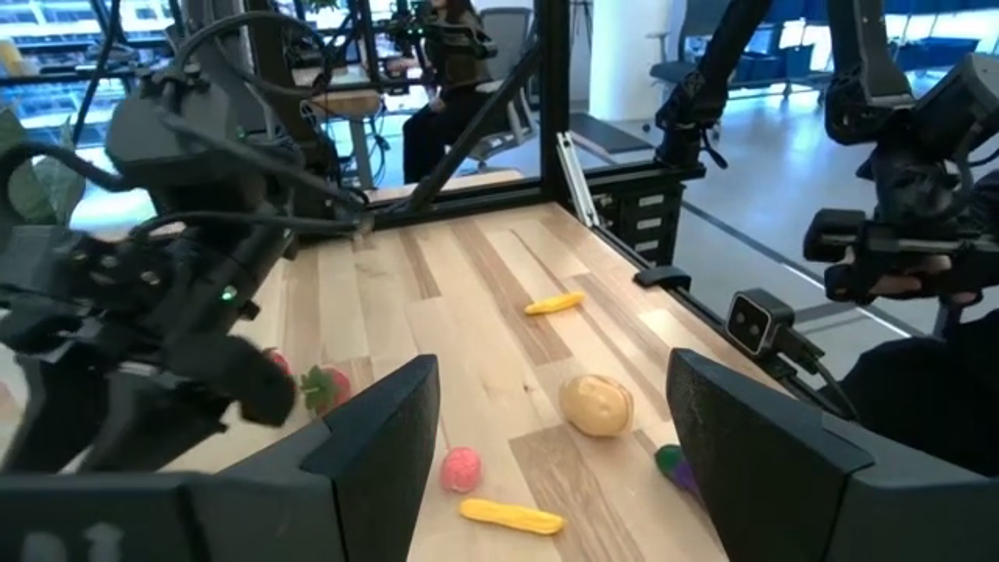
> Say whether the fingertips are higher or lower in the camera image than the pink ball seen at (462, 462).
In the camera image, the fingertips appear higher than the pink ball seen at (462, 462).
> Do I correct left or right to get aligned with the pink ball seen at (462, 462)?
Confirmed: left.
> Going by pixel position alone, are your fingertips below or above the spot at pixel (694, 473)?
In the picture, the fingertips are above the spot at pixel (694, 473).
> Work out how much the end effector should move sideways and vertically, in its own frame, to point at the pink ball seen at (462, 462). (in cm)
Move 3.9 cm left and 17.1 cm down.
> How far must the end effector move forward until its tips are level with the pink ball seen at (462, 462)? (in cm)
Around 18.1 cm forward.
